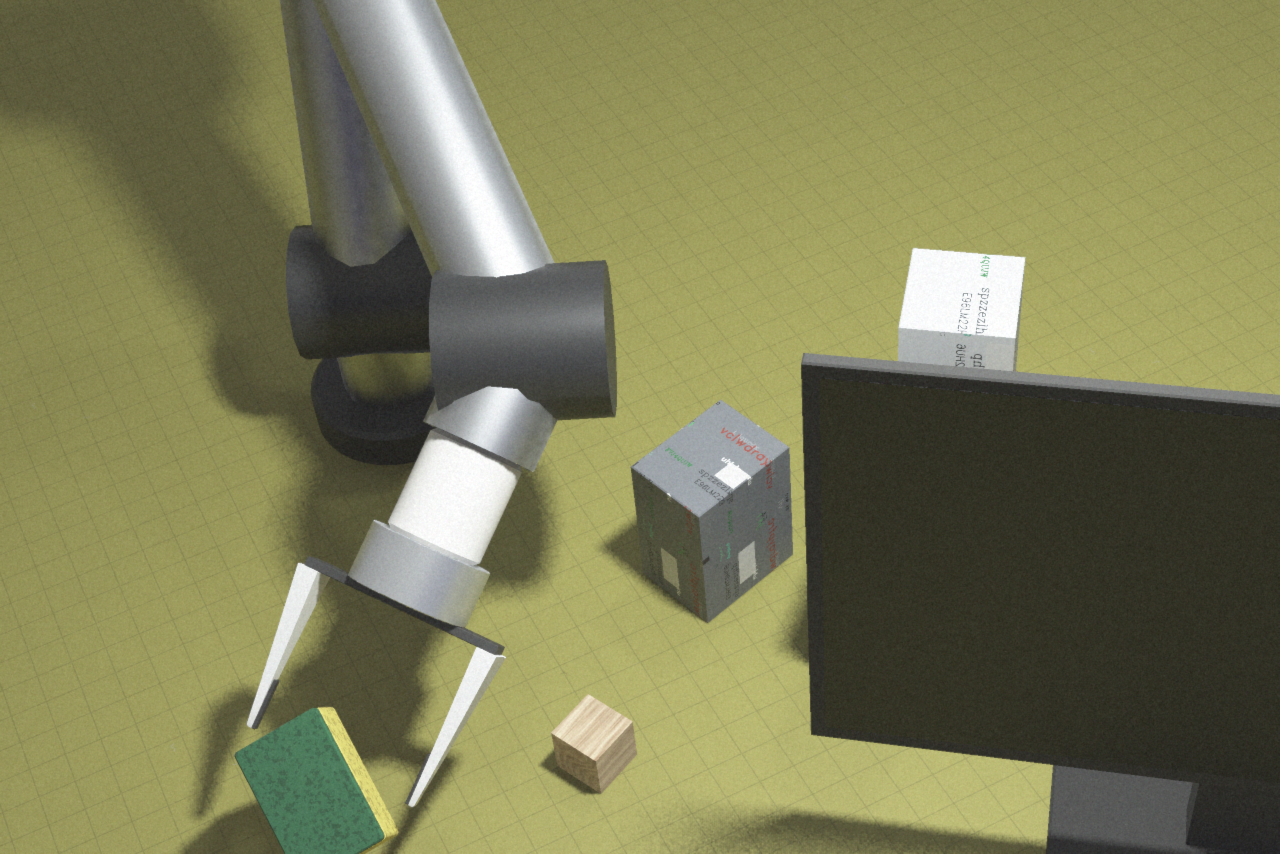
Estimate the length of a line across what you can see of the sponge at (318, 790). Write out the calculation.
Physical span ≈ 6.5 cm
Edges: (267, 818), (364, 767)
Span in the image = sqrt((364 - 267)^2 + (818 - 767)^2) = 110 px
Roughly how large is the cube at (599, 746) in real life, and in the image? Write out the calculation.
Physical span ≈ 5.2 cm
Edges: (561, 722), (627, 764)
Span in the image = sqrt((627 - 561)^2 + (764 - 722)^2) = 78 px
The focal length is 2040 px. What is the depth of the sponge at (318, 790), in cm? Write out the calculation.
Distance = focal length * physical span / span in the image = 2040 * 6.5 / 110 = 120.5 cm
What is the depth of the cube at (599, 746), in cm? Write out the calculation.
Distance = focal length * physical span / span in the image = 2040 * 5.2 / 78 = 136.0 cm
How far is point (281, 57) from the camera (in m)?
1.892
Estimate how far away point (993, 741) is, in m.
1.188
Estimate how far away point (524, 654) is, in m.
1.394
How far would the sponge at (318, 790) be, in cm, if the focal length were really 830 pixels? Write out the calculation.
Distance = focal length * physical span / span in the image = 830 * 6.5 / 110 = 49.0 cm
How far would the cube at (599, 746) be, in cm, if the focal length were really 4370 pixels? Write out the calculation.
Distance = focal length * physical span / span in the image = 4370 * 5.2 / 78 = 291.3 cm
